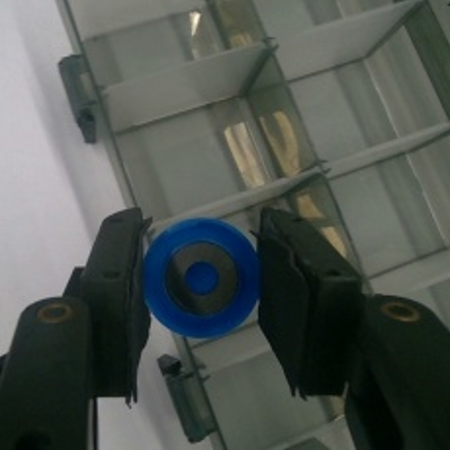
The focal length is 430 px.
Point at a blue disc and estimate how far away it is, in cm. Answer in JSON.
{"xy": [200, 259], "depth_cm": 9.0}
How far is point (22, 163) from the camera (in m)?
0.179
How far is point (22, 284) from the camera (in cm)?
17.1
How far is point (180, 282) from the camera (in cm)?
9.0
